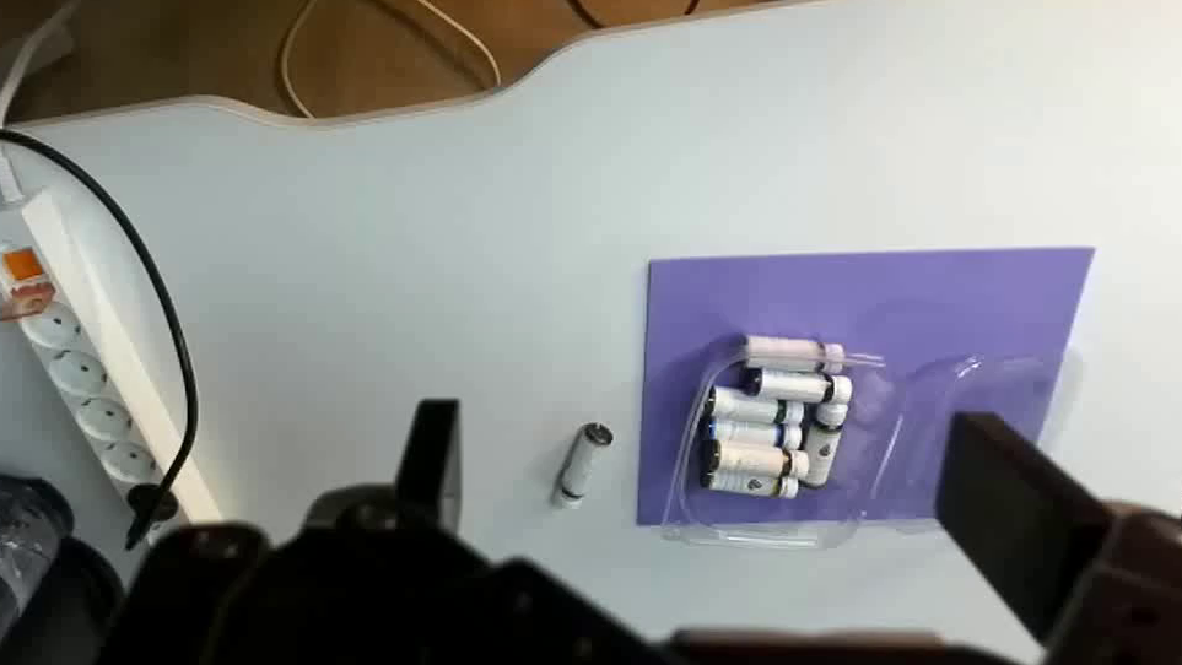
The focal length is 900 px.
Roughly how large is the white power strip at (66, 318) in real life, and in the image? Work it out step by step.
Physical span: about 23.9 cm
Opposite edges: (5, 209), (158, 481)
Span in pixels = sqrt((158 - 5)^2 + (481 - 209)^2) = 312 px
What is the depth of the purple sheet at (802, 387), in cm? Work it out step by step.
Physical span: about 32.6 cm
Opposite edges: (643, 392), (1053, 381)
Span in pixels = sqrt((1053 - 643)^2 + (392 - 381)^2) = 410 px
Distance = focal length * physical span / span in pixels = 900 * 32.6 / 410 = 71.6 cm
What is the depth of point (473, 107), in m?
0.60
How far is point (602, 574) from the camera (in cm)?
81.6
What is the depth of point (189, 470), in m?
0.73
